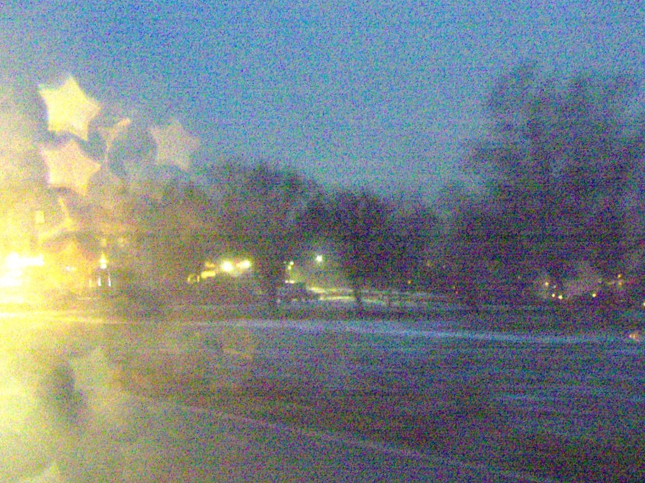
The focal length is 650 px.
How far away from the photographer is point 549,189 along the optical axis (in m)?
20.9

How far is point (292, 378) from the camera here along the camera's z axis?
10117 mm

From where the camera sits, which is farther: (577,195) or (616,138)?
(616,138)

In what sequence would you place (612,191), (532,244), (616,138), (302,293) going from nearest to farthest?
(612,191) → (616,138) → (532,244) → (302,293)

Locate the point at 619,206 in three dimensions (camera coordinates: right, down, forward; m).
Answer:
(10.35, -1.20, 22.09)

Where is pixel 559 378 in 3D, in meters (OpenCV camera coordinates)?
(3.40, 1.92, 9.03)

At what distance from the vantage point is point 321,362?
11847mm

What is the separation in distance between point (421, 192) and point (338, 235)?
9.47m

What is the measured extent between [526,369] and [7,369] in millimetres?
9806

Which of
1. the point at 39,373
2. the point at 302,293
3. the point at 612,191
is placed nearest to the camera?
the point at 39,373

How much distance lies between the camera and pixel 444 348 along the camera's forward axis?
1462 centimetres

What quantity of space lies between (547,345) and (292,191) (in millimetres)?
22421

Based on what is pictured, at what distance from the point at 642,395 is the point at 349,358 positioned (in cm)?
581

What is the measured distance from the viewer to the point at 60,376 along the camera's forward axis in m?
11.5

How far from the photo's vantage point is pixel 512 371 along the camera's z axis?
9.88 m

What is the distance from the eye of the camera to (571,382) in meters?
8.57

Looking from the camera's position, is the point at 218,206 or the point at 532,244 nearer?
the point at 532,244

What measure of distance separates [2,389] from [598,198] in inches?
723

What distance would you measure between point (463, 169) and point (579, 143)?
4.70 meters

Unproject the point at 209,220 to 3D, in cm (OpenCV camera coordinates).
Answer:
(-700, -124, 4096)

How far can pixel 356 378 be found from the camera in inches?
387

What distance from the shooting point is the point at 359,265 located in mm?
43268

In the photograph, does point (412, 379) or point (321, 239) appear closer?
point (412, 379)
